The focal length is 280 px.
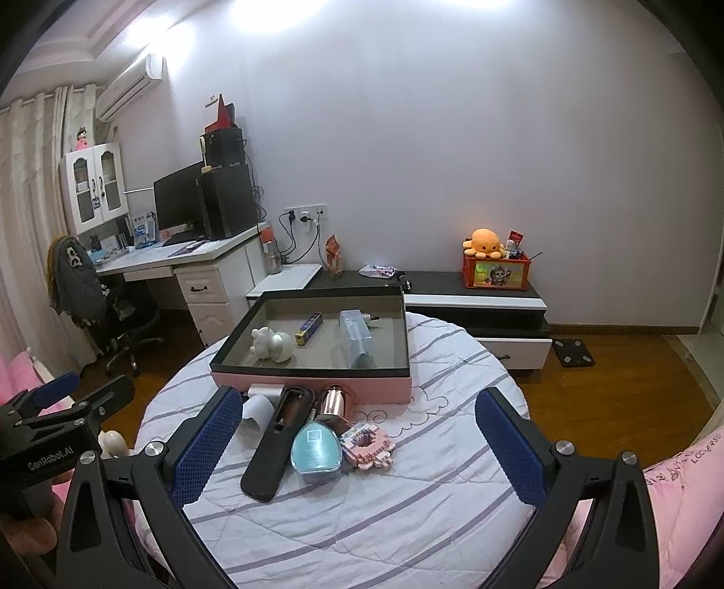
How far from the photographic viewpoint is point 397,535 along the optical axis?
0.193 metres

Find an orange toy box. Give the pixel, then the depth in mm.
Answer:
(496,270), 1205 mm

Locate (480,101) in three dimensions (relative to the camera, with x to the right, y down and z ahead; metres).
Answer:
(0.614, -1.036, 0.995)

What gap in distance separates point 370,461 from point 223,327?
1.259 meters

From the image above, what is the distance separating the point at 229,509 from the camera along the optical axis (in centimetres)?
21.9

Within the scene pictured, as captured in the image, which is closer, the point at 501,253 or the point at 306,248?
the point at 501,253

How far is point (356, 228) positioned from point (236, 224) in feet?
2.123

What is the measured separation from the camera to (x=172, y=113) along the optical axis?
1.257m

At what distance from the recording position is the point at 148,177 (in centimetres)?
153.7

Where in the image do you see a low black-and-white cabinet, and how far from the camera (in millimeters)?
(475, 299), 1182 millimeters

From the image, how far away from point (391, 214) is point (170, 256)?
119.2cm

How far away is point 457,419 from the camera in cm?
30.9

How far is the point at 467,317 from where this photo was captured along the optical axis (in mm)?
1197

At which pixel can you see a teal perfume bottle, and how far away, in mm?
(318, 449), 267 mm

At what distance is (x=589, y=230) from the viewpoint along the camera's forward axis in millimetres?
1145

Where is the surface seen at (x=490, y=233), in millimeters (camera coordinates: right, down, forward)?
(628, -362, 1166)

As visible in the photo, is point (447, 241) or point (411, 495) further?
point (447, 241)

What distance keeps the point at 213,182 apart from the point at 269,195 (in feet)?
1.277

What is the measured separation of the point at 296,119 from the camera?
3.999 feet

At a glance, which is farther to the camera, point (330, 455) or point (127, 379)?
point (330, 455)
